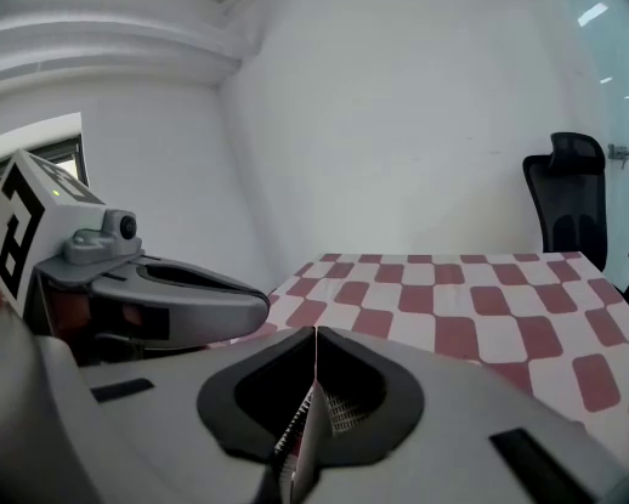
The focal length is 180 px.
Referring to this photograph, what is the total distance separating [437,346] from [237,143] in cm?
156.6

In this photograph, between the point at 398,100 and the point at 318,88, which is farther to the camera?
the point at 318,88

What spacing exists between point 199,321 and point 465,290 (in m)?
0.412

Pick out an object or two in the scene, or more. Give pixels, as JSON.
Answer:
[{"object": "black office chair", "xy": [574, 197]}]

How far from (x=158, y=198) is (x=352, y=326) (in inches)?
47.35

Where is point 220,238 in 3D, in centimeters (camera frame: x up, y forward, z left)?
(8.8, 124.4, 68.2)

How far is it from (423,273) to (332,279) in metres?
0.223

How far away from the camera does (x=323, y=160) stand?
982mm

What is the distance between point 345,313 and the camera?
1.148ft

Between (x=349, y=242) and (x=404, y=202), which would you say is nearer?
(x=404, y=202)

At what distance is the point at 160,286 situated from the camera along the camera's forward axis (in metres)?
0.084

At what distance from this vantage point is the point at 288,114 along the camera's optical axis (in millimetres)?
933

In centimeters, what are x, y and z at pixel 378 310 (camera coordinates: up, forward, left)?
(-11.2, 33.3, -12.0)

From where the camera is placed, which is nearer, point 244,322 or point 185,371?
point 185,371

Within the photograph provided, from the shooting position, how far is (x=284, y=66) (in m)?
0.781

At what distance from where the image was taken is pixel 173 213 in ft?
3.091

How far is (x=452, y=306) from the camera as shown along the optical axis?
27.8cm

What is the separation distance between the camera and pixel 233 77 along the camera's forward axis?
0.938 metres
